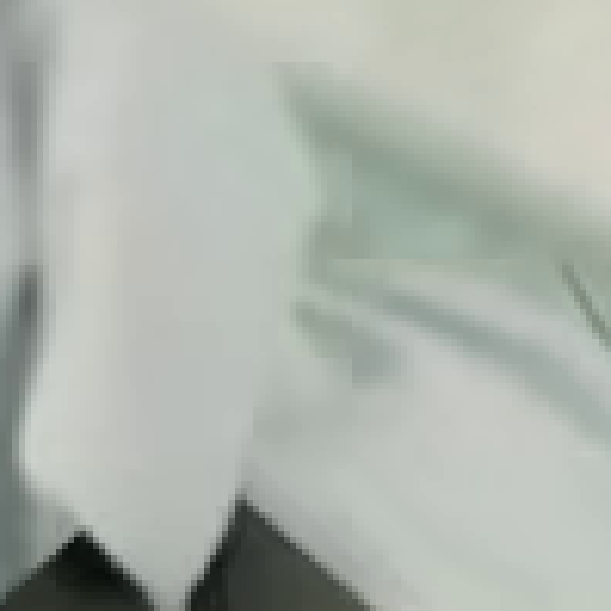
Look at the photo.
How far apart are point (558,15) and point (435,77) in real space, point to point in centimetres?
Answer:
2.9 cm
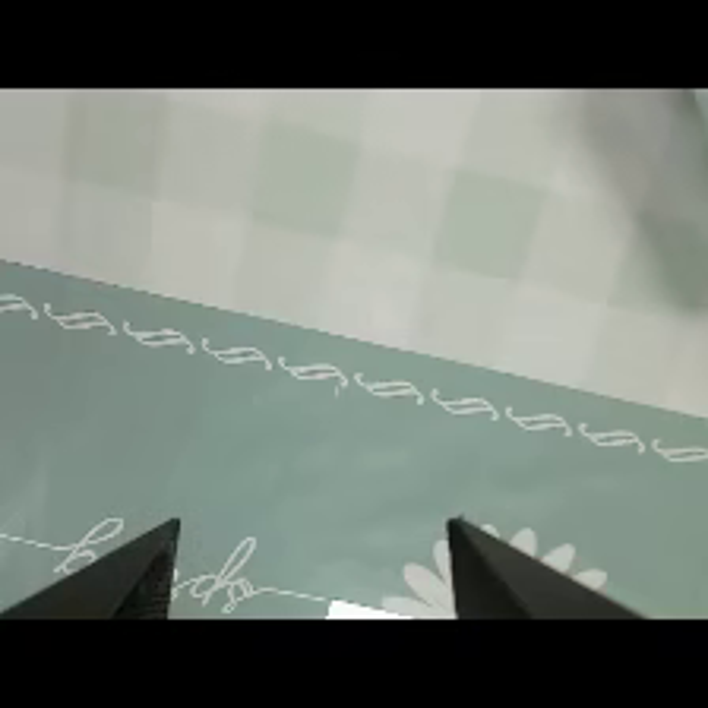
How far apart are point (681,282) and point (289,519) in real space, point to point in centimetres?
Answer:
20.8 cm
